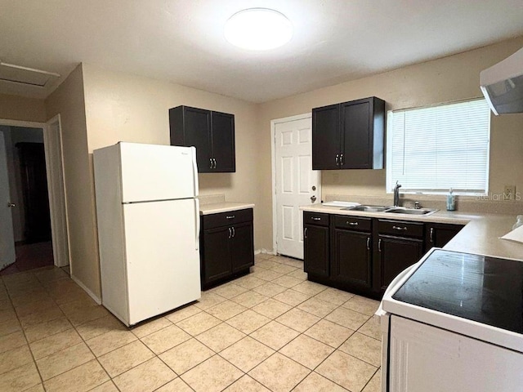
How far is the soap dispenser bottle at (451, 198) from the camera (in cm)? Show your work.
Edges: (451, 188), (450, 211)
True span ≈ 23.2 cm
Span in pixels = √((451 - 450)² + (211 - 188)²) = 23 px
Focal length ≈ 280 px
Depth = focal length × true span / span in pixels = 280 × 23.2 / 23 = 282.4 cm
